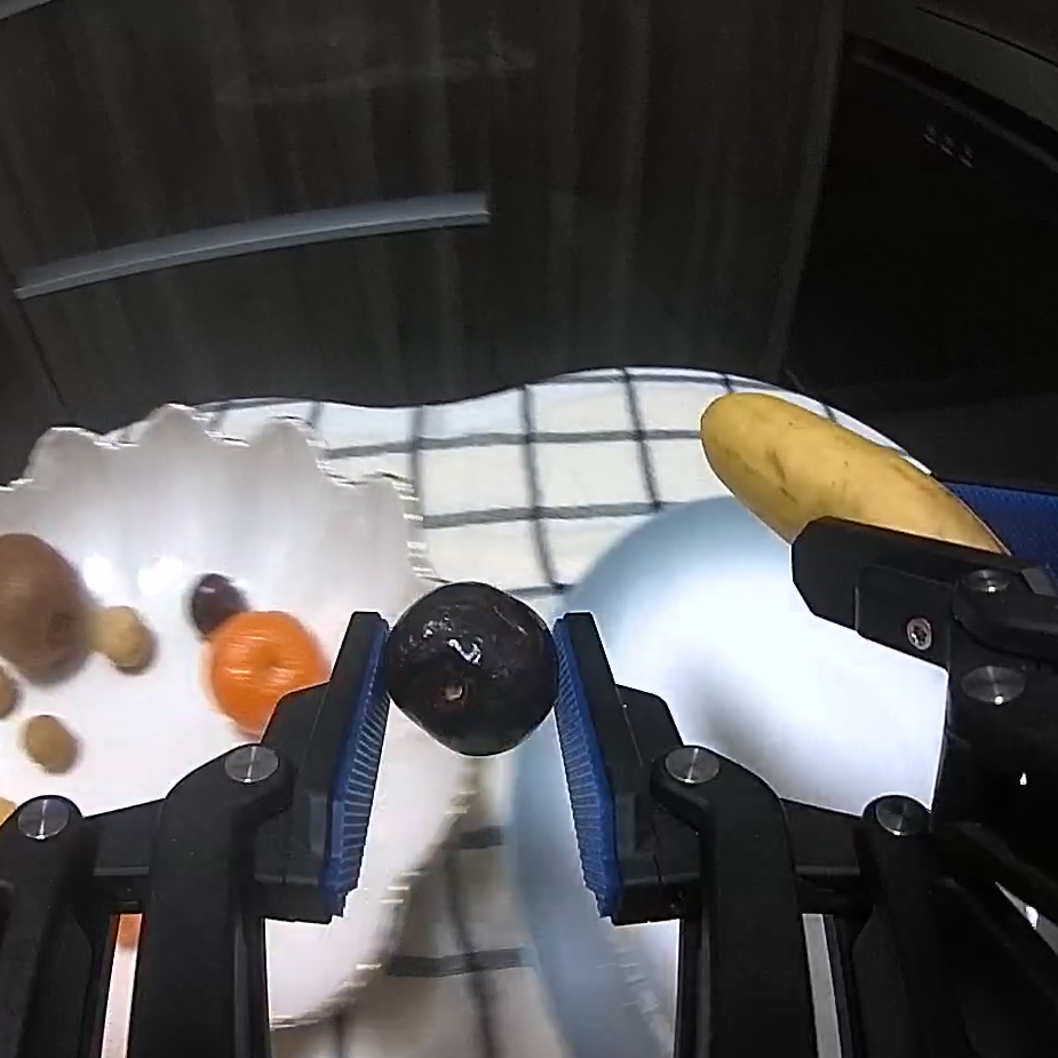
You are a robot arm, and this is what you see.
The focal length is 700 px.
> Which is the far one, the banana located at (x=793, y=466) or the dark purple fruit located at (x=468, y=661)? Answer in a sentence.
That would be the banana.
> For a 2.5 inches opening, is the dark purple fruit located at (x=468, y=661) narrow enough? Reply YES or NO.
YES
